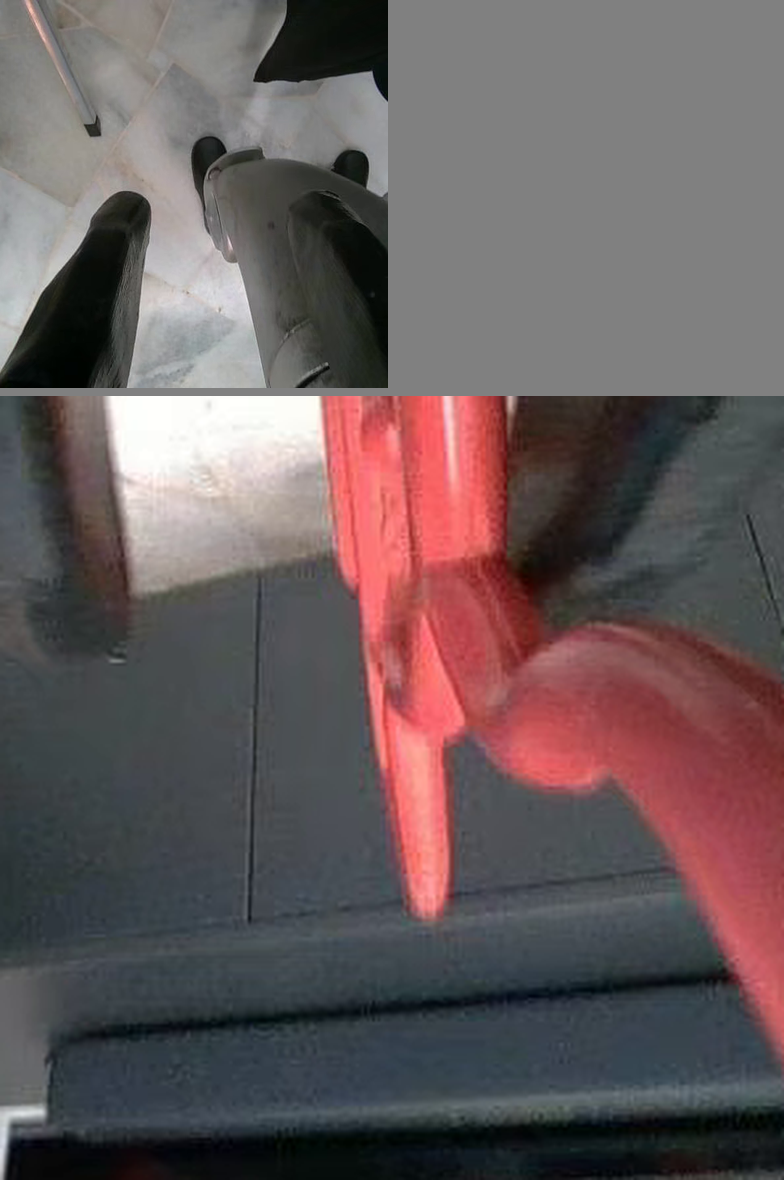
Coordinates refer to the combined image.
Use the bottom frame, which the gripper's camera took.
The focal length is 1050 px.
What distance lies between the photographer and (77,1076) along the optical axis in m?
0.906

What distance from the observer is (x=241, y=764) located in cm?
80.9

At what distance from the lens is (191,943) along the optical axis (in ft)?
2.454

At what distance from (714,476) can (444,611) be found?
21mm

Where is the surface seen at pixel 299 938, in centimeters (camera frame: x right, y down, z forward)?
(-6.4, 10.3, 72.5)

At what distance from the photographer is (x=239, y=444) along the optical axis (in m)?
1.003

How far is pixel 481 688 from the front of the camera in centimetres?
7.4

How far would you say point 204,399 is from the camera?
3.141ft

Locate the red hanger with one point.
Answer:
(420, 489)

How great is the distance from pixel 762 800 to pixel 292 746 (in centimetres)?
75.9

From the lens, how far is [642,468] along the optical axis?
0.242 ft

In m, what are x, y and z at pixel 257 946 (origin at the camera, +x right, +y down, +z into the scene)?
(-0.095, 0.111, 0.734)

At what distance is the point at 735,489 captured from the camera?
7.5cm
